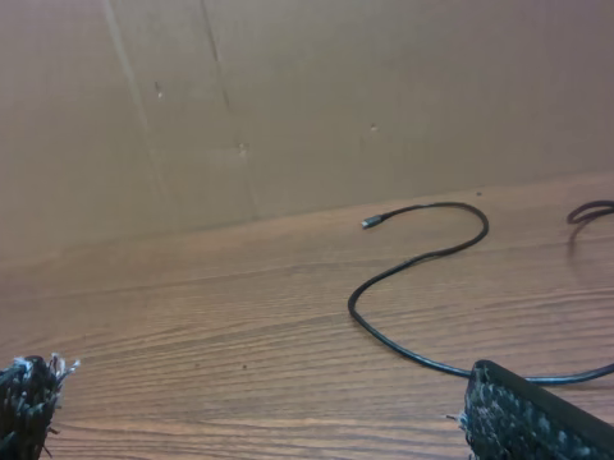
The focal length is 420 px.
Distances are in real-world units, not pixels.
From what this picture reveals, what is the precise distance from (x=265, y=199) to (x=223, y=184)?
0.230 feet

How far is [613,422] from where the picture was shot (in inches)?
10.63

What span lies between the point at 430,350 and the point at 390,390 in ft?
0.169

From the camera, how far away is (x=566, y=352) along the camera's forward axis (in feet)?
1.061

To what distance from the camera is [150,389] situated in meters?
0.361

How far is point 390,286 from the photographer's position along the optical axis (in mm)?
436

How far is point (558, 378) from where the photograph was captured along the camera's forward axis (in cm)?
30.1

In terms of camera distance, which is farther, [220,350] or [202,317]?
[202,317]

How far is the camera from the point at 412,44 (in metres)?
0.535

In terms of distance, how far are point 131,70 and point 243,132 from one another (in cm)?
18.5

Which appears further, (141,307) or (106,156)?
(106,156)

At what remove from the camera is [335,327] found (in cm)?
39.3

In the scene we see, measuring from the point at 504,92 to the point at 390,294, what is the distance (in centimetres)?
32.0

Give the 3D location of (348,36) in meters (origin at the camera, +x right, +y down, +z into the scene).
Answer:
(0.052, -0.248, 0.537)

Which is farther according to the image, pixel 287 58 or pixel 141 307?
pixel 287 58

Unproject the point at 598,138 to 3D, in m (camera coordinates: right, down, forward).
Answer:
(0.371, -0.118, 0.568)

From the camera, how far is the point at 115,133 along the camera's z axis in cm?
61.9
